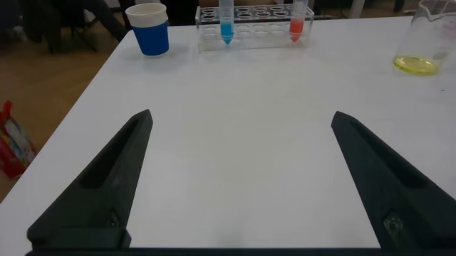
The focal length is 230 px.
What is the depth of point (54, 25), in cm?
182.1
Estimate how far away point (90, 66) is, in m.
1.893
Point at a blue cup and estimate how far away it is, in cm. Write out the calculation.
Pixel: (149, 38)
Edge pixels: (134, 32), (166, 27)
Span in the image = sqrt((166 - 134)^2 + (32 - 27)^2) = 32 px
True span: about 6.2 cm
Distance = focal length * true span / span in the image = 230 * 6.2 / 32 = 44.6 cm
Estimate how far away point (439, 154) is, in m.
0.276
